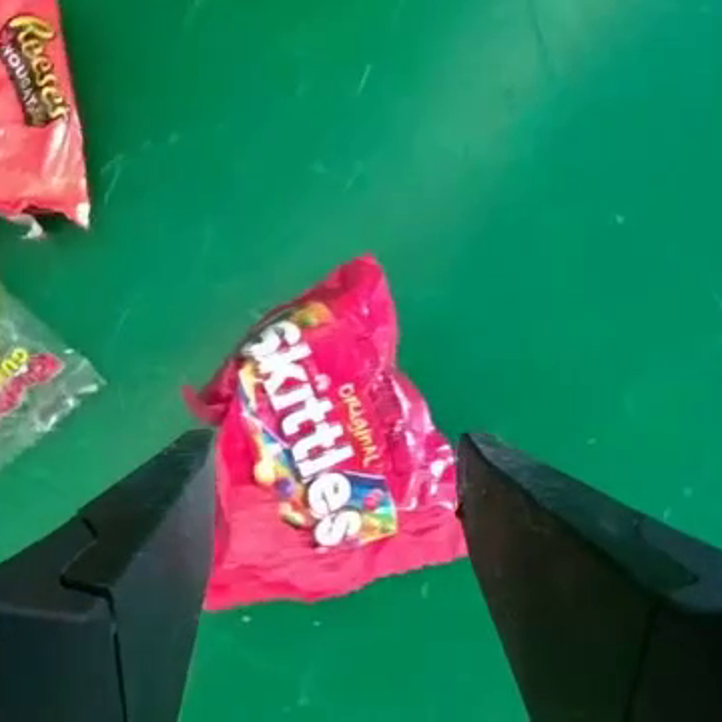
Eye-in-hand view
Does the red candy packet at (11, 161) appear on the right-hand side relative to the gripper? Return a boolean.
False

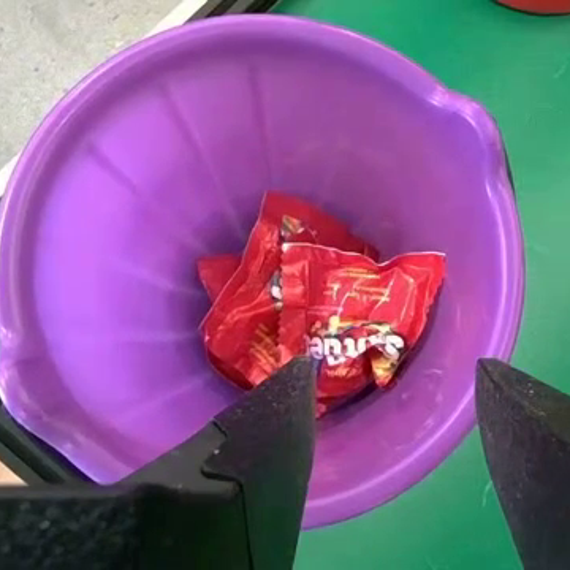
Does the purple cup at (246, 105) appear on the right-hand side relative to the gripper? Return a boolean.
False

